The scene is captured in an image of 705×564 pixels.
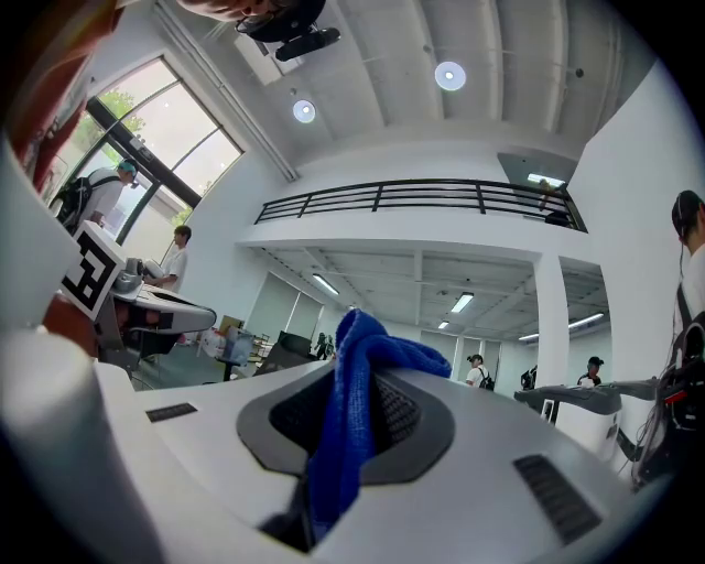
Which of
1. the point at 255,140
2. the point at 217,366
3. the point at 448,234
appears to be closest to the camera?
the point at 448,234

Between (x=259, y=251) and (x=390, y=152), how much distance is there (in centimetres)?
400.7

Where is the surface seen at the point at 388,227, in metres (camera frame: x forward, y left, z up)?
(1.995, -0.432, 0.641)

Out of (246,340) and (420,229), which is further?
(246,340)

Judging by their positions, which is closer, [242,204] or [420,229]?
[420,229]

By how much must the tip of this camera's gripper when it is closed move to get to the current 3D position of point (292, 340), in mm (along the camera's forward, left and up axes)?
(1481, 619, -583)

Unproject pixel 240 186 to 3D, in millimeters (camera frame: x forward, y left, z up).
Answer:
(3305, 2763, 2259)

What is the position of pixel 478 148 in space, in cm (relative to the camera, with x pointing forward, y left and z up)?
(234.7, -251.9, 263.7)

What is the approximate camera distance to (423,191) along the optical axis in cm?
230.6

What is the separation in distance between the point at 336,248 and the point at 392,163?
6.901 ft

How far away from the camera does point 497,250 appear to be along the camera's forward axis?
1.460m

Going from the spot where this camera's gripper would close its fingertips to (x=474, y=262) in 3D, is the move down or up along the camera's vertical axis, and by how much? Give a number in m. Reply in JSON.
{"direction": "up", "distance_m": 0.294}

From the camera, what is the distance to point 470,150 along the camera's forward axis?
240.1 cm

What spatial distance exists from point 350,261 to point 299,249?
1.164m

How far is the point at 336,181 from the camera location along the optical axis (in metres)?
3.340

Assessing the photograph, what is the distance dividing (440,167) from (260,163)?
170.93 inches

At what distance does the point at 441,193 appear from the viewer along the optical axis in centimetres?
219.9

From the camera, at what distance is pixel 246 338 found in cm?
337.7

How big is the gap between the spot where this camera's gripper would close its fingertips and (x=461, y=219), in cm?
214.1

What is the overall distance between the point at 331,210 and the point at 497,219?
2.529m

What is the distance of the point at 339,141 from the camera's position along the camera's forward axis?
392.6 centimetres

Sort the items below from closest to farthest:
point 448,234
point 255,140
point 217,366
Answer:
point 448,234 < point 217,366 < point 255,140

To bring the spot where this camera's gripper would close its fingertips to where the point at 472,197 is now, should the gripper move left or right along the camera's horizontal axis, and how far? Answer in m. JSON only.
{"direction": "right", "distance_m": 1.688}

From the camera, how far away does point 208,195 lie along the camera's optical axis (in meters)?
2.739

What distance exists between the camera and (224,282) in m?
3.338

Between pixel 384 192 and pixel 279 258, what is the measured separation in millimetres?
3316

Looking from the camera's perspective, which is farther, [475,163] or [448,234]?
[475,163]
